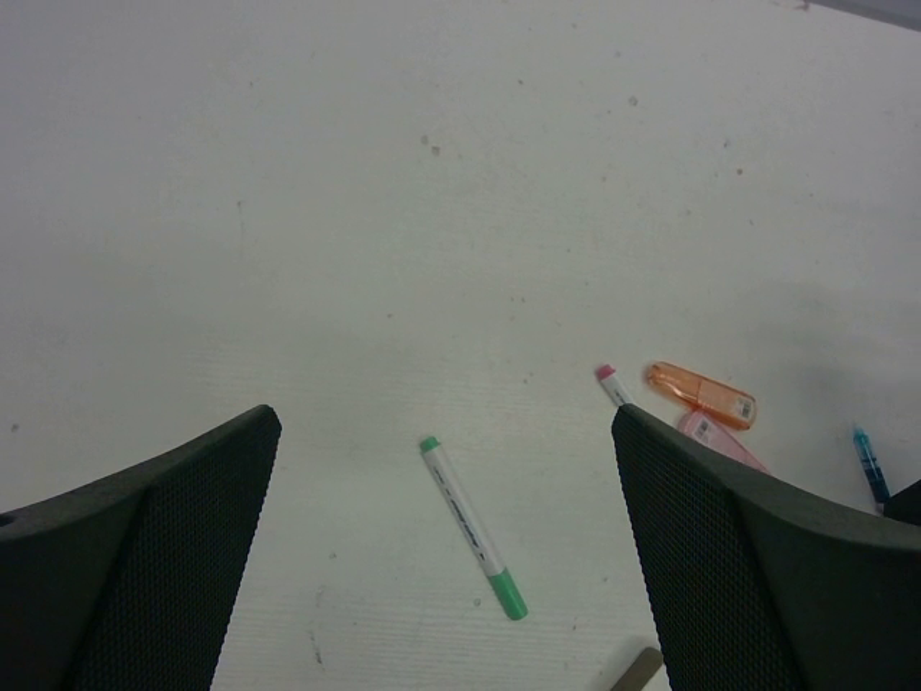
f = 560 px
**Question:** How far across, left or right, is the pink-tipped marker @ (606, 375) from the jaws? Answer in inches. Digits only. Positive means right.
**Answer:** +4

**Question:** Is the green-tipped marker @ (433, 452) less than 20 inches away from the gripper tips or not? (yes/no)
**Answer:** yes

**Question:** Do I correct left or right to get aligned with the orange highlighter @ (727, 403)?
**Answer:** right

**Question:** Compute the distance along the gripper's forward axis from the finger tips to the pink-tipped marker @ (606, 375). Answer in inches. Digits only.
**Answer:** 7

